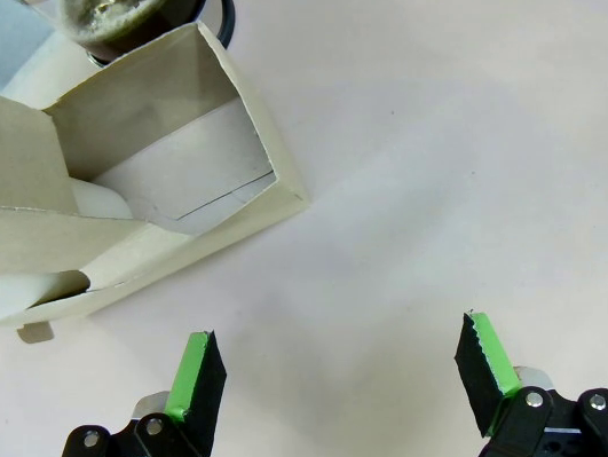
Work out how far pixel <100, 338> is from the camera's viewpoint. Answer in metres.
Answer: 0.255 metres
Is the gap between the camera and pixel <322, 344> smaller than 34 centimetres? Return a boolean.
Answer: true
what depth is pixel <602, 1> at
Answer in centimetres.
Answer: 21.4 centimetres
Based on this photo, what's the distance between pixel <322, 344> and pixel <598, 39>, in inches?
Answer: 10.8 inches
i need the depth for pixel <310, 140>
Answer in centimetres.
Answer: 24.0 centimetres
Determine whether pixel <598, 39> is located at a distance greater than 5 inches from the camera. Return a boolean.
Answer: true
